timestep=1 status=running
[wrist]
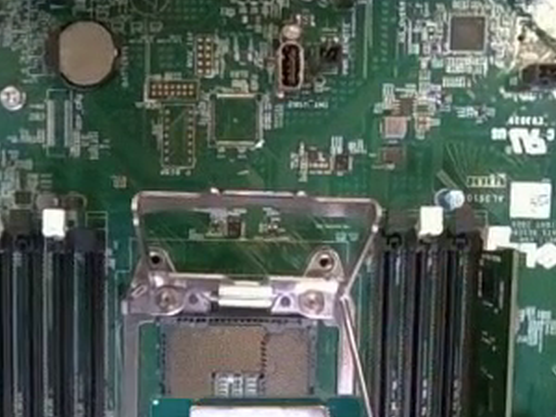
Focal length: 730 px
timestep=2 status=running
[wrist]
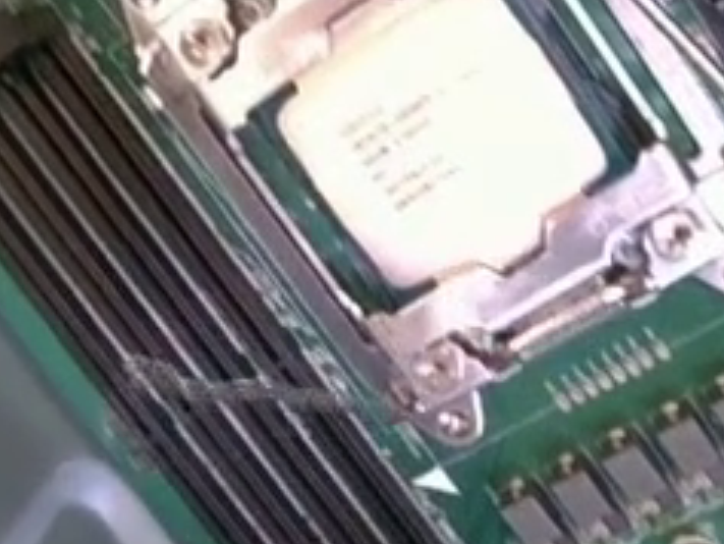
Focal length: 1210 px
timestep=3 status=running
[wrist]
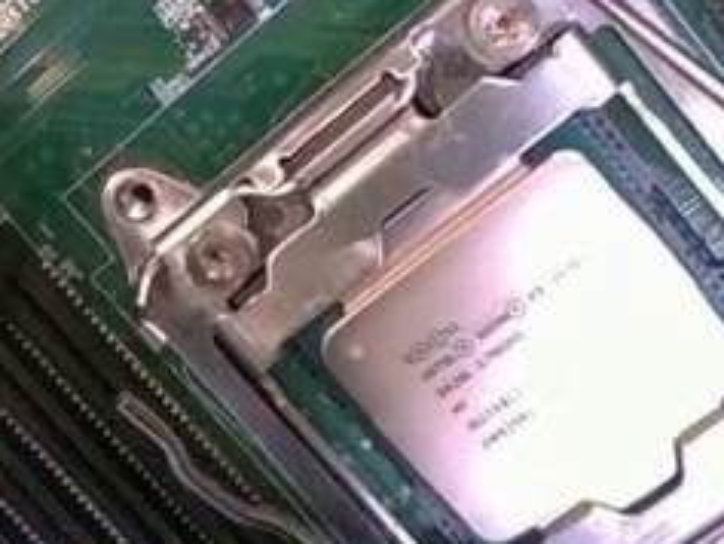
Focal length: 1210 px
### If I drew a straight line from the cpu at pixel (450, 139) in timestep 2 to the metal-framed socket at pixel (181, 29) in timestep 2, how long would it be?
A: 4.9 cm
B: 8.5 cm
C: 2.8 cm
A

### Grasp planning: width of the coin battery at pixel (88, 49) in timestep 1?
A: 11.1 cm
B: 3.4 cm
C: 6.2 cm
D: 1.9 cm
D

